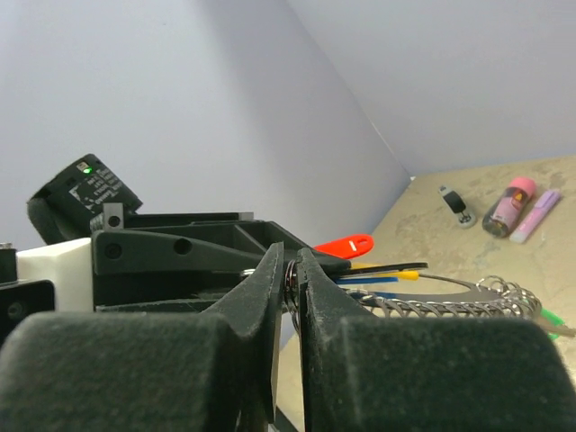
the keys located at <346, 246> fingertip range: 52 mm
